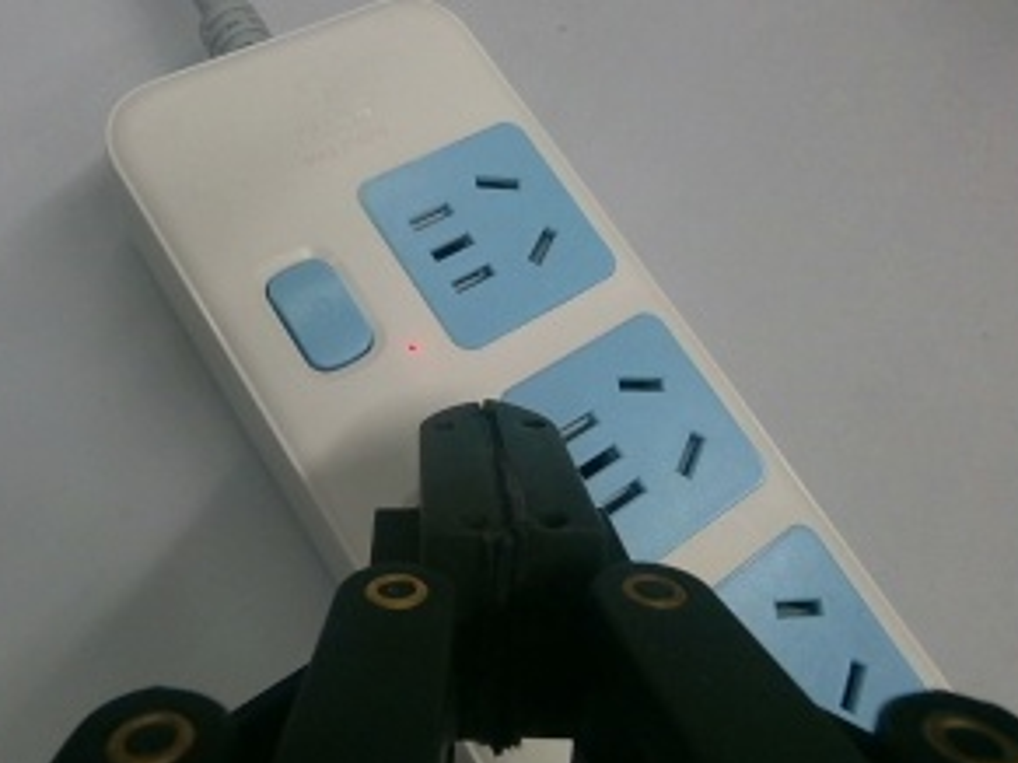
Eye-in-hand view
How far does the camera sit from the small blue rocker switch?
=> 0.119 m.
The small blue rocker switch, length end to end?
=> 0.018 m.
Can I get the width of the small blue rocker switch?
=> 0.012 m.
